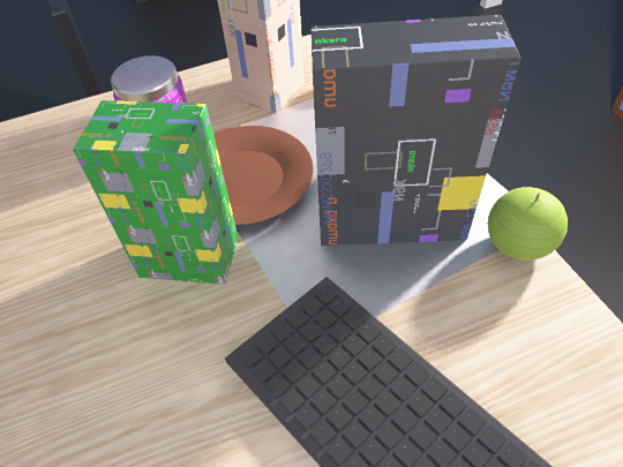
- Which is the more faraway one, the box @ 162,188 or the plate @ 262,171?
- Probably the plate.
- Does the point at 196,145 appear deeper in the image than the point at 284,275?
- no
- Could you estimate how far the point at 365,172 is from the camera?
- The camera is 49.4 centimetres from the point at 365,172.
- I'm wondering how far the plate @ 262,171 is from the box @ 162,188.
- Close to 21.9 centimetres.
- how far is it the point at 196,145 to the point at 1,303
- It comes to 29.6 centimetres.
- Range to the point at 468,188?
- Around 51.3 centimetres.
